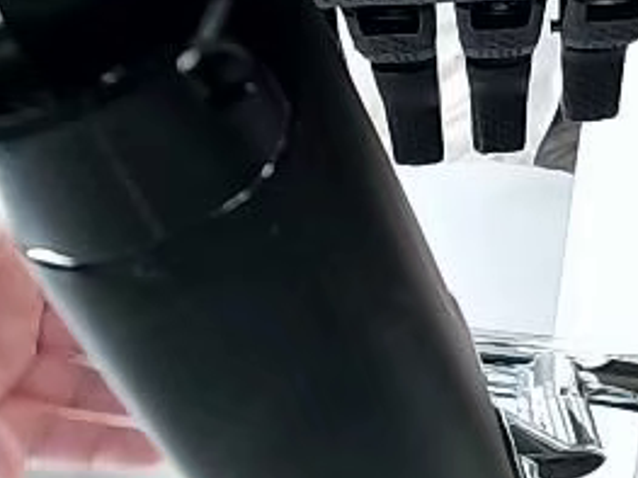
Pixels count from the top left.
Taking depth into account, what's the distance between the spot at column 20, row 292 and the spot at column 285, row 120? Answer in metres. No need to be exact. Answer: 0.23 m
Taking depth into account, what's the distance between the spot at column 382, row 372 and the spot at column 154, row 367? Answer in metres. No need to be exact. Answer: 0.02 m
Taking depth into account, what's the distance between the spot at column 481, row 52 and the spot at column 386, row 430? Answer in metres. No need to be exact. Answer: 0.11 m
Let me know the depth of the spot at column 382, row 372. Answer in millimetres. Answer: About 66 mm.
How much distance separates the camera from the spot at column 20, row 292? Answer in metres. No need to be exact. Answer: Roughly 0.26 m from the viewpoint.
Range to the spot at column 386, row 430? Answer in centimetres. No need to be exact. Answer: I'd say 7 cm.
